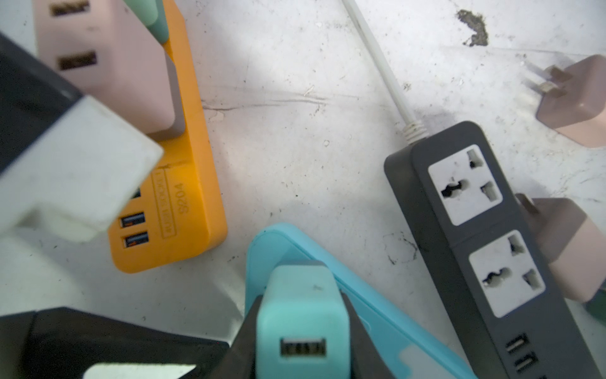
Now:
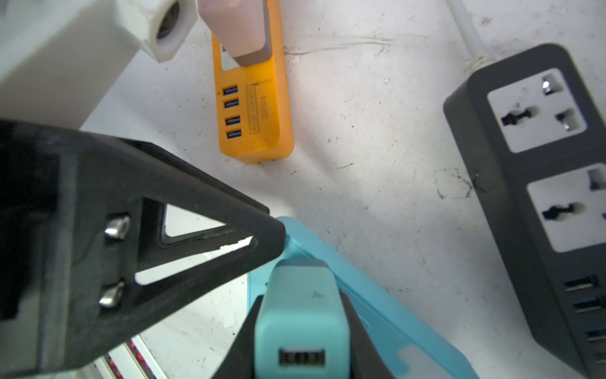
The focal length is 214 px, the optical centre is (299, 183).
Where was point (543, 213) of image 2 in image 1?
[483, 281]
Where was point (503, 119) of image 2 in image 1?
[442, 192]
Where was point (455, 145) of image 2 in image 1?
[398, 208]
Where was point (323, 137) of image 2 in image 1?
[264, 210]
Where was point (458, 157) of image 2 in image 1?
[402, 220]
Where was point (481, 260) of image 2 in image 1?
[434, 320]
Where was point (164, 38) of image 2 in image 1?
moved
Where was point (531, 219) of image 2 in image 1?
[475, 288]
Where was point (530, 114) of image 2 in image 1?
[461, 186]
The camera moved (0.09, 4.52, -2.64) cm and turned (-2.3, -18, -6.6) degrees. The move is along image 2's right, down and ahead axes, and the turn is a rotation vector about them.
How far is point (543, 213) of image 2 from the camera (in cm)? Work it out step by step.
In image 1: (483, 281)
Lens distortion: small
With the camera's turn undone = (483, 281) rotated by (2.3, 18, 6.6) degrees = (621, 344)
Shift in y = 344 - 213 = 131 px
Pixels from centre = 344 - 183 = 161 px
Depth = (focal length · move down - pixels from centre · move ahead) / shift = (214 · 4.52 - 161 · (-2.64)) / 131 = (967.28 - (-425.04)) / 131 = 1392.32 / 131 = 10.6 cm
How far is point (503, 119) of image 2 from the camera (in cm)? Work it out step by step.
In image 1: (442, 192)
Lens distortion: small
With the camera's turn undone = (442, 192) rotated by (2.3, 18, 6.6) degrees = (567, 212)
Shift in y = 212 - 119 = 93 px
Pixels from centre = 212 - 183 = 29 px
Depth = (focal length · move down - pixels from centre · move ahead) / shift = (214 · 4.52 - 29 · (-2.64)) / 93 = (967.28 - (-76.56)) / 93 = 1043.84 / 93 = 11.2 cm
